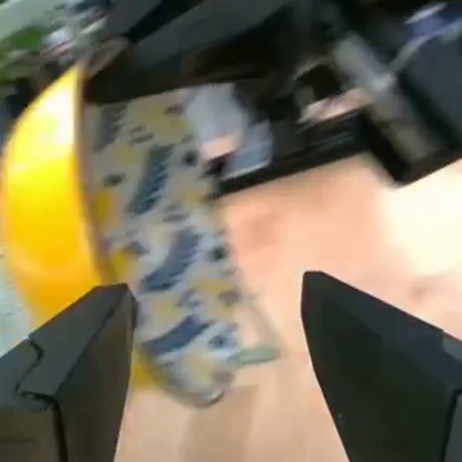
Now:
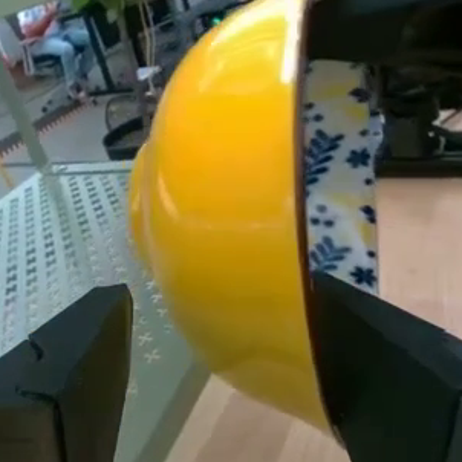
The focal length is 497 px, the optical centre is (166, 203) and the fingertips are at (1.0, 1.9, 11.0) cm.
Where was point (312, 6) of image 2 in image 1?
[89, 80]
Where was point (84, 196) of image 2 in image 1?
out of view
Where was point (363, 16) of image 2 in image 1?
[146, 67]
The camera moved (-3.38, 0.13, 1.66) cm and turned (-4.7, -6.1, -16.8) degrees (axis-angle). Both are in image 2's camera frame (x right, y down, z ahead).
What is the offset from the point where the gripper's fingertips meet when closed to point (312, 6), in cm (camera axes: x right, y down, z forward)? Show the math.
Match in image 1: (89, 80)
Lens distortion: small
Corrected for the turn = (89, 80) rotated by (4.7, 6.1, 16.8) degrees = (186, 28)
Shift in x = 186 - 312 = -126 px
Pixels from centre = 186 - 166 = 20 px
Depth = (focal length * move right - pixels from centre * move ahead) / shift = (497 * (-3.38) - 20 * 1.66) / (-126) = (-1679.86 - 33.2) / (-126) = -1713.06 / (-126) = 13.6 cm
Right of the camera = (x - centre x) * depth / focal length = (312 - 166) * 13.6 / 497 = 4.0 cm
Down from the camera = (y - centre y) * depth / focal length = (6 - 203) * 13.6 / 497 = -5.4 cm
Offset = (right, down, depth) - fingertips = (4.0, -5.4, 13.6) - (1.0, 1.9, 11.0) = (3.0, -7.3, 2.6) cm
If I closed now, would that point be between the fingertips? no
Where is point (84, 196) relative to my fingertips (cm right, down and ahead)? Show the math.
Match in image 1: out of view, so can't triangulate
Depth by eye: about 33.9 cm
Right of the camera = (x - centre x) * depth / focal length = (84 - 166) * 33.9 / 497 = -5.6 cm
Down from the camera = (y - centre y) * depth / focal length = (196 - 203) * 33.9 / 497 = -0.5 cm
Offset = (right, down, depth) - fingertips = (-5.6, -0.5, 33.9) - (1.0, 1.9, 11.0) = (-6.6, -2.4, 22.9) cm
If I closed now, would that point be between the fingertips? no
